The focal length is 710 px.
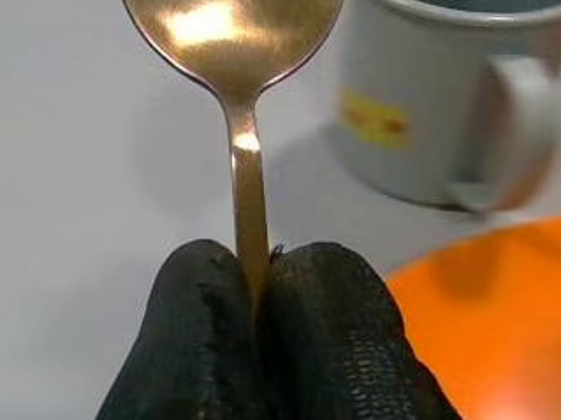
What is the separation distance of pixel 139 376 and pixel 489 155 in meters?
0.182

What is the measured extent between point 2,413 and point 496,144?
165mm

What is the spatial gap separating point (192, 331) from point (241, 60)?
0.064 m

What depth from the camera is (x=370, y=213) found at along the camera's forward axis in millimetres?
253

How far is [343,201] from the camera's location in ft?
0.848

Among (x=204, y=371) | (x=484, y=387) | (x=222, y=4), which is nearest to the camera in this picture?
(x=204, y=371)

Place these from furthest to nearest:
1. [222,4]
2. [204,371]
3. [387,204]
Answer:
[387,204], [222,4], [204,371]

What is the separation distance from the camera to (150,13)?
0.393 feet

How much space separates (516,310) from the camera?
208 millimetres

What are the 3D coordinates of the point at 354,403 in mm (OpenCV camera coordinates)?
(6, 17, 64)

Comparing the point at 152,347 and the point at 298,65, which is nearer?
the point at 152,347

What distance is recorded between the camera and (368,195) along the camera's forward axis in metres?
0.260

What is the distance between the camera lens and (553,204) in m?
0.260

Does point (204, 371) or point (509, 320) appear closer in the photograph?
point (204, 371)

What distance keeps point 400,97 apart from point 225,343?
17.2cm

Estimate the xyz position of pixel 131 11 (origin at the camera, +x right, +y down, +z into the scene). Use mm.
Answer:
(-26, -34, 119)

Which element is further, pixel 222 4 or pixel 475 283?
pixel 475 283

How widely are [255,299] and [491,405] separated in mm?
116

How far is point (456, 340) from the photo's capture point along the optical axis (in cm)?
20.0

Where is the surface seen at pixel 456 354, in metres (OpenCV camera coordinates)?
(0.047, 0.039, 0.197)

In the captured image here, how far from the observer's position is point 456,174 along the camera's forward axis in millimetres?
240

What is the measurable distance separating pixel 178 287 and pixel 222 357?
0.016 m

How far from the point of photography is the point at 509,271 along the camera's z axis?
21.4 cm
